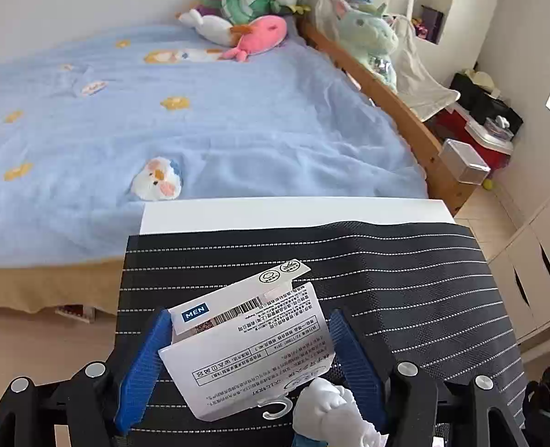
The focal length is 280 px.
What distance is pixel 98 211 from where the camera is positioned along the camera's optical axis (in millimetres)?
351

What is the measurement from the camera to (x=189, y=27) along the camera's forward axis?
3.045 ft

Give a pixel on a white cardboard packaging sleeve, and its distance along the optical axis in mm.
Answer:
[249,345], 97 mm

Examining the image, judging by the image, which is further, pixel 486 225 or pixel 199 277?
pixel 486 225

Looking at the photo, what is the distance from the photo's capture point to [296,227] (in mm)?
286

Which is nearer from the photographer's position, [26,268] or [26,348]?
[26,268]

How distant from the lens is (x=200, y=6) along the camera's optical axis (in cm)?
90.0

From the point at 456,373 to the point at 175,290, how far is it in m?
0.277

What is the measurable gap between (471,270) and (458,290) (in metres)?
0.046

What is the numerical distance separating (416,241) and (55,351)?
0.850 meters

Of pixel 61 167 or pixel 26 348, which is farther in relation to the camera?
pixel 26 348

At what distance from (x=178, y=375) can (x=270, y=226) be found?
205 mm

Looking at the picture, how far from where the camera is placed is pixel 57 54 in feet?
2.669

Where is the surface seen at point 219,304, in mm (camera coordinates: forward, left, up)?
(113, 23, -33)

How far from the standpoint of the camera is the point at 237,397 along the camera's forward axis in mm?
93

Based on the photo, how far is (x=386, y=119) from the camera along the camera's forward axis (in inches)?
19.60

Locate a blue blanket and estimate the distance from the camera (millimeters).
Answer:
[157, 115], 525 millimeters

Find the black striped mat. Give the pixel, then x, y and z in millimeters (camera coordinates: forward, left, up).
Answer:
[409, 299], at (250, -134, -72)

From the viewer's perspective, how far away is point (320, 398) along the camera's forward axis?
0.528ft

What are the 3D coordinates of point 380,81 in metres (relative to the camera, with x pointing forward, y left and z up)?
(0.568, -0.248, 0.330)
